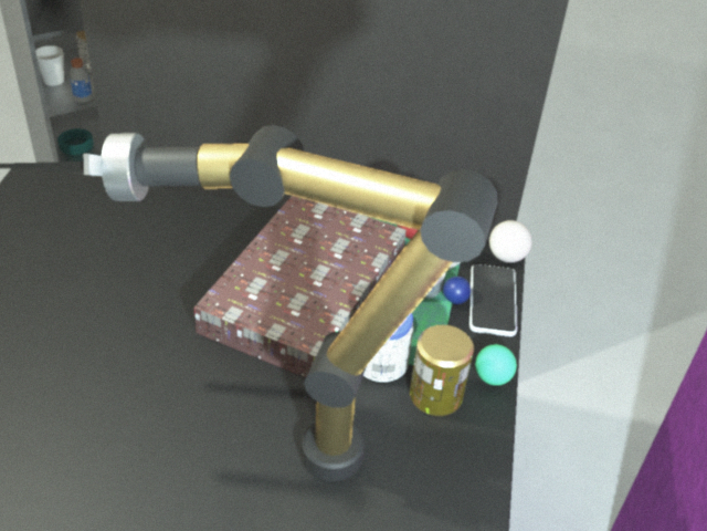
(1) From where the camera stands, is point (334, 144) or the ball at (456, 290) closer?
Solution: The ball at (456, 290)
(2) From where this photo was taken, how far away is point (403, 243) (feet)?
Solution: 4.7 ft
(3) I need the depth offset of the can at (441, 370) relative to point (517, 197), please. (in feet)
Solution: -2.4 ft
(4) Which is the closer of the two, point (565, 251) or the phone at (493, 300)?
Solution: The phone at (493, 300)
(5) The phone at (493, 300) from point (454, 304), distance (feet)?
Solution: 0.2 ft
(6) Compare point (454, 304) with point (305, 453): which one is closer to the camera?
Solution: Point (305, 453)
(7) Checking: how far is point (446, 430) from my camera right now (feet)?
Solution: 3.9 ft
